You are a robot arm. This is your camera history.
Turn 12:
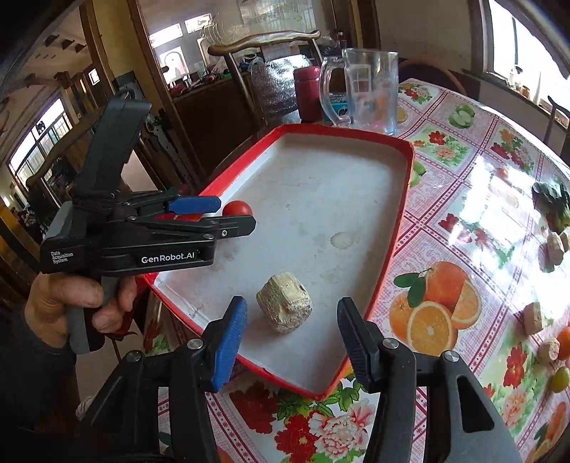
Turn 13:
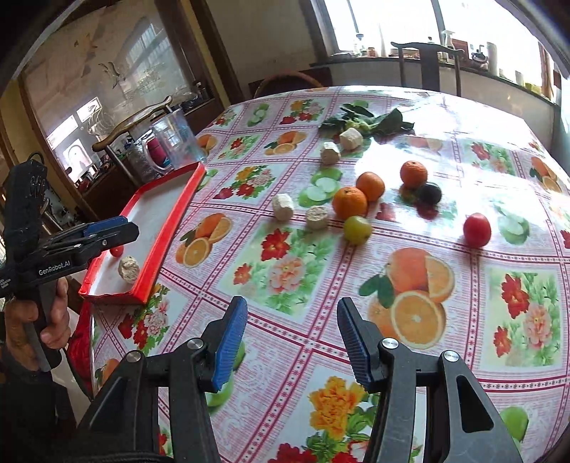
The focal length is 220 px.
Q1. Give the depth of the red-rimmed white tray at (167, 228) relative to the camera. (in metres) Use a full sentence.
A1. The red-rimmed white tray at (167, 228) sits 0.277 metres from the camera.

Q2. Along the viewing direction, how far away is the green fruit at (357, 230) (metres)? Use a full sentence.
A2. The image puts the green fruit at (357, 230) at a depth of 0.190 metres.

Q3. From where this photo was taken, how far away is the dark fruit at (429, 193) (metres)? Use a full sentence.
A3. The range from the camera to the dark fruit at (429, 193) is 0.198 metres.

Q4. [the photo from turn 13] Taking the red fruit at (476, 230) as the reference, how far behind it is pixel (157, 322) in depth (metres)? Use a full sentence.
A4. From the camera, pixel (157, 322) is more distant than the red fruit at (476, 230) by 0.054 metres.

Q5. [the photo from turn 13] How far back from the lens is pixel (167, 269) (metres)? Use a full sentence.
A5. From where the picture was taken, pixel (167, 269) is about 0.255 metres away.

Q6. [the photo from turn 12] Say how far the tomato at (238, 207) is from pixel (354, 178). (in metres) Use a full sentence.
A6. The real-world distance between the tomato at (238, 207) and pixel (354, 178) is approximately 0.141 metres.

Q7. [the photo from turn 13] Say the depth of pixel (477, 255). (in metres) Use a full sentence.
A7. Pixel (477, 255) lies at roughly 0.152 metres from the camera.

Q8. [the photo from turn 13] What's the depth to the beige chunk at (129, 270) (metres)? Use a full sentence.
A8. The beige chunk at (129, 270) lies at roughly 0.241 metres from the camera.

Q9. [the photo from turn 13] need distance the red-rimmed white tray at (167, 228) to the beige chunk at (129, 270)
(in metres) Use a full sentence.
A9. The straight-line distance between the red-rimmed white tray at (167, 228) and the beige chunk at (129, 270) is 0.083 metres.

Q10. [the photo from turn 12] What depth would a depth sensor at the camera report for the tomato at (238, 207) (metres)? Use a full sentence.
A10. In camera coordinates, the tomato at (238, 207) has a depth of 0.211 metres.

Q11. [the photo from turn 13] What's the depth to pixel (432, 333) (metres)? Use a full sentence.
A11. Pixel (432, 333) sits 0.129 metres from the camera.

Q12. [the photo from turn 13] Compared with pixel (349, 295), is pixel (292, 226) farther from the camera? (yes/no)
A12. yes

